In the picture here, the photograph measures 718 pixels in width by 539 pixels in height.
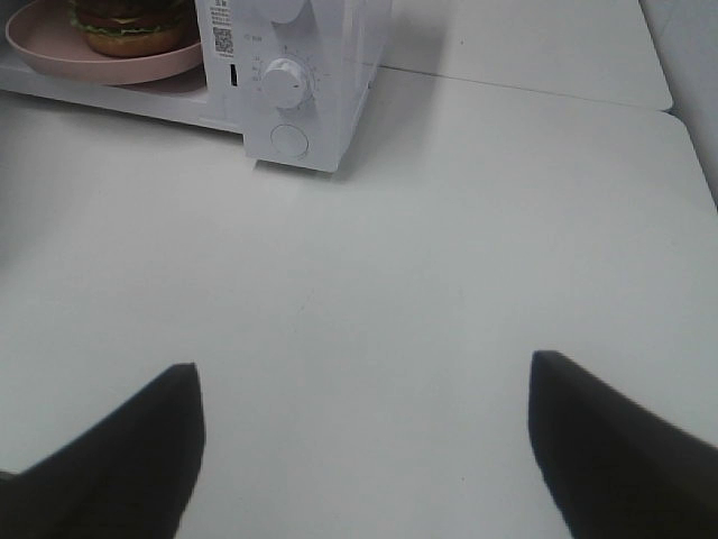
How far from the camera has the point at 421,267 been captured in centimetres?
47.7

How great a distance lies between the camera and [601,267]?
492 millimetres

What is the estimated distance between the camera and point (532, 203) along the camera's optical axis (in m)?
0.546

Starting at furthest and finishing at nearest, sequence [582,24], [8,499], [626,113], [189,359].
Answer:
[582,24]
[626,113]
[189,359]
[8,499]

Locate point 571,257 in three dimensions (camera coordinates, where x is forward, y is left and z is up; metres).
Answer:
(0.498, -0.187, -0.008)

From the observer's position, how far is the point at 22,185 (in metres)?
0.516

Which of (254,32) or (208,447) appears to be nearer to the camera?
(208,447)

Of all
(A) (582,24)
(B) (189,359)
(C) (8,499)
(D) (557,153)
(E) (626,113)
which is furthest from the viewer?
(A) (582,24)

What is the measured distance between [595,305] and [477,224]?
0.405 feet

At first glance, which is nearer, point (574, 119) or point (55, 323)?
point (55, 323)

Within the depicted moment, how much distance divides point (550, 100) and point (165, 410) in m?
0.671

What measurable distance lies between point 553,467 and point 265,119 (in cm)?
44.4

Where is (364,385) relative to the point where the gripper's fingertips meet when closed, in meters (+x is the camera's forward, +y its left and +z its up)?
(0.276, -0.003, -0.066)

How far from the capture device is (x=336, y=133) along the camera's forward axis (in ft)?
1.644

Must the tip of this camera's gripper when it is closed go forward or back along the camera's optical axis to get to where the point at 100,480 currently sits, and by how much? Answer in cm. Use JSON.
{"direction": "back", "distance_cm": 4.6}

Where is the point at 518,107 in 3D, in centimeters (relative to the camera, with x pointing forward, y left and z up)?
(66.3, -18.7, 16.6)

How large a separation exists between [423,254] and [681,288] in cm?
22.0

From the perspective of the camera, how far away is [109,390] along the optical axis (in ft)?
1.259

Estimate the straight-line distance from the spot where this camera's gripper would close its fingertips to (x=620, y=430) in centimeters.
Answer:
5.2

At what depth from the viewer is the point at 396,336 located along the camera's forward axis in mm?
427

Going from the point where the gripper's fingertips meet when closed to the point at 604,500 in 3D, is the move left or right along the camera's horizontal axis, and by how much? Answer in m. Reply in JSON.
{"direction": "right", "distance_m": 0.039}

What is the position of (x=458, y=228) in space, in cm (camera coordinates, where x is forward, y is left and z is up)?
(51.4, -9.0, 1.8)

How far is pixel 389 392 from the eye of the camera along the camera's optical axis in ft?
1.293

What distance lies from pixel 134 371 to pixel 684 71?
2.337 feet

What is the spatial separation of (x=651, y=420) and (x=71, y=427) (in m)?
0.370

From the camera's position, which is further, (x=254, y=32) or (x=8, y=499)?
(x=254, y=32)

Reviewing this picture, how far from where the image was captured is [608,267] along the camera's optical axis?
1.616 ft
